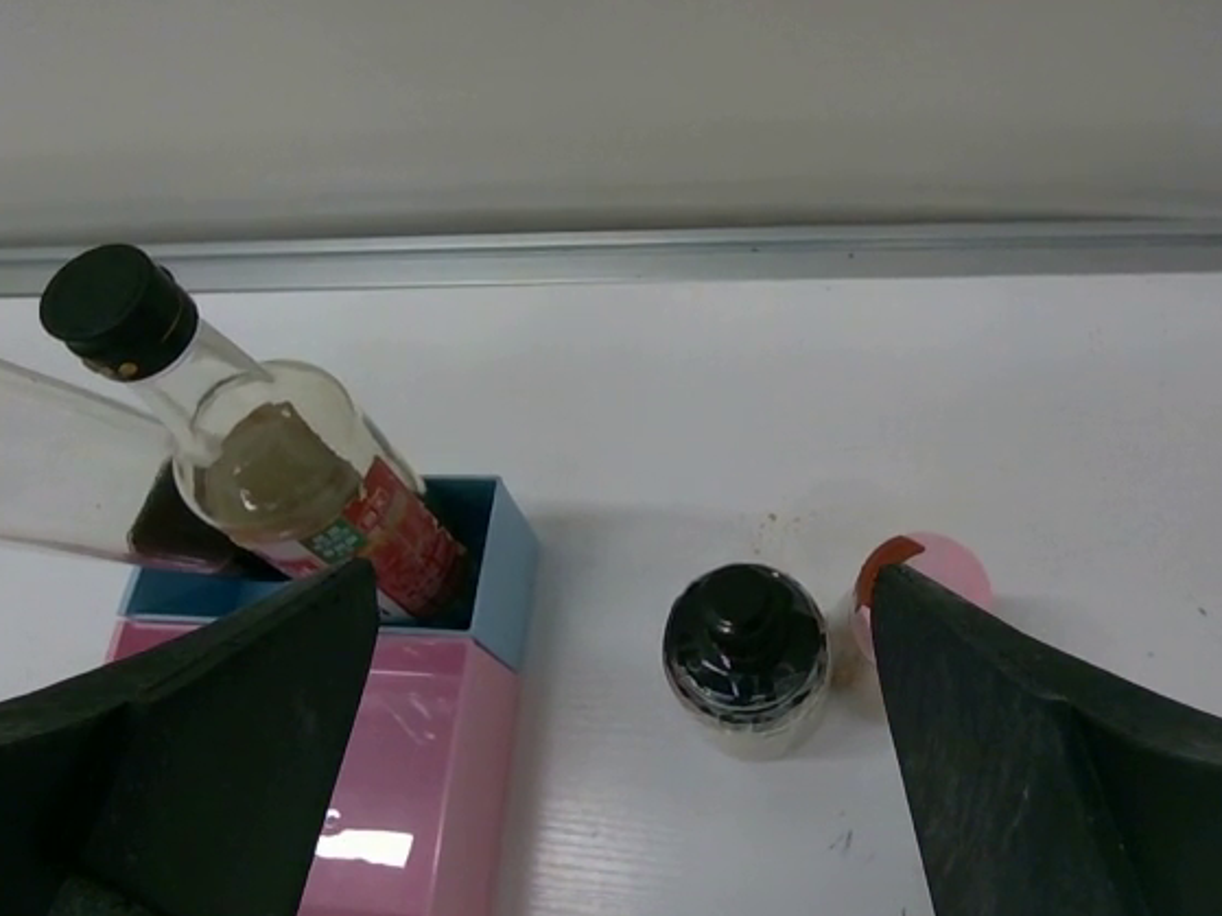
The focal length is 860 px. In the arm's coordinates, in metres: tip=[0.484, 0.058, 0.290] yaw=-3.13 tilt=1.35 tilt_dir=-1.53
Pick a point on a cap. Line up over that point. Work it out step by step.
Cap: at (121, 313)
Spot straight below the gripper: (730, 782)
Error right in the image ~ -0.131 m
Error up in the image ~ 0.082 m
Image right, in the arm's axes = (cos(yaw), sin(yaw)) = (cos(-3.13), sin(-3.13)) = (-1.000, -0.012)
Image up, in the arm's axes = (-sin(yaw), cos(yaw)) = (0.012, -1.000)
Move = error right * image right + error up * image up = -0.131 * (-1.000, -0.012) + 0.082 * (0.012, -1.000) = (0.132, -0.080) m
New position = tip + move = (0.484, 0.058) + (0.132, -0.080) = (0.616, -0.022) m
Distance to move = sqrt(0.132**2 + (-0.080)**2) = 0.154 m
Lined up to begin with (within 0.02 m)? 0.154 >= 0.02, so no
